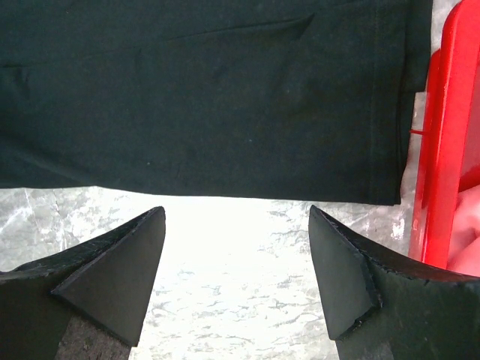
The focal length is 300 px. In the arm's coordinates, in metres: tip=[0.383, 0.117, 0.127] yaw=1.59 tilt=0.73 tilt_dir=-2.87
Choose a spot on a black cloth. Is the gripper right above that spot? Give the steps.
Black cloth: at (271, 99)
Spot straight below the gripper: (270, 177)
Error right in the picture ≈ 0.000 m
Error up in the picture ≈ 0.065 m
Picture right, in the arm's axes = (cos(yaw), sin(yaw)) = (cos(1.59), sin(1.59)) = (-0.019, 1.000)
Picture up, in the arm's axes = (-sin(yaw), cos(yaw)) = (-1.000, -0.019)
Move = error right × picture right + error up × picture up = 0.000 × (-0.019, 1.000) + 0.065 × (-1.000, -0.019) = (-0.065, -0.001) m
Target = tip + move = (0.383, 0.117) + (-0.065, -0.001) = (0.318, 0.116) m
Length of the move = √((-0.065)² + (-0.001)²) = 0.065 m
Lined up (within 0.02 m)? 0.065 ≥ 0.02, so no
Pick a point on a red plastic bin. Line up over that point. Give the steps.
Red plastic bin: at (448, 166)
Spot straight below the gripper: (270, 177)
Error right in the picture ≈ 0.108 m
Error up in the picture ≈ 0.022 m
Picture right, in the arm's axes = (cos(yaw), sin(yaw)) = (cos(1.59), sin(1.59)) = (-0.019, 1.000)
Picture up, in the arm's axes = (-sin(yaw), cos(yaw)) = (-1.000, -0.019)
Move = error right × picture right + error up × picture up = 0.108 × (-0.019, 1.000) + 0.022 × (-1.000, -0.019) = (-0.024, 0.108) m
Target = tip + move = (0.383, 0.117) + (-0.024, 0.108) = (0.359, 0.225) m
Length of the move = √((-0.024)² + 0.108²) = 0.111 m
Lined up before the move (within 0.02 m)? 0.111 ≥ 0.02, so no
